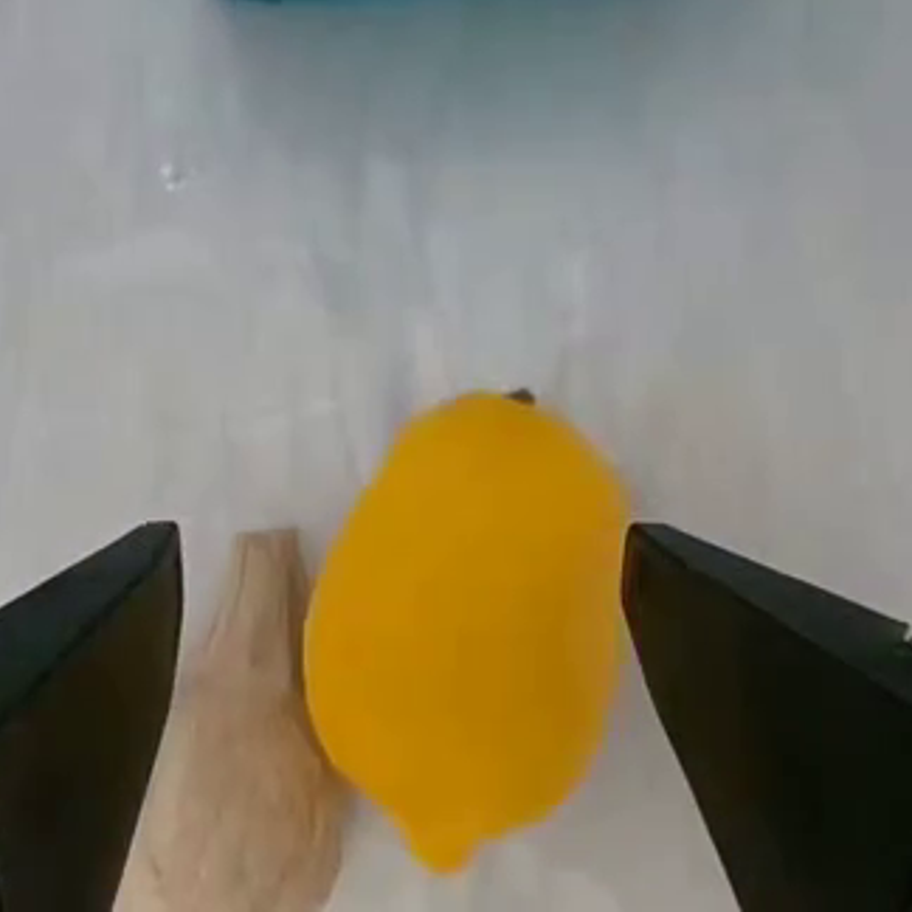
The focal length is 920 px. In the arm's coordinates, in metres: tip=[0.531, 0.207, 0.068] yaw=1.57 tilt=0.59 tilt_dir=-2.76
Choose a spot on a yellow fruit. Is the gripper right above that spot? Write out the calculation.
Yellow fruit: at (465, 615)
Going straight down, the gripper lands at: (442, 576)
Offset right in the picture ≈ 0.003 m
Offset up in the picture ≈ -0.005 m
Picture right, in the arm's axes = (cos(yaw), sin(yaw)) = (cos(1.57), sin(1.57)) = (0.001, 1.000)
Picture up, in the arm's axes = (-sin(yaw), cos(yaw)) = (-1.000, 0.001)
Move = offset right × picture right + offset up × picture up = 0.003 × (0.001, 1.000) + (-0.005) × (-1.000, 0.001) = (0.005, 0.003) m
Goal = tip + move = (0.531, 0.207) + (0.005, 0.003) = (0.536, 0.210) m
Length of the move = √(0.005² + 0.003²) = 0.006 m
Lined up (within 0.02 m)? 0.006 < 0.02, so yes
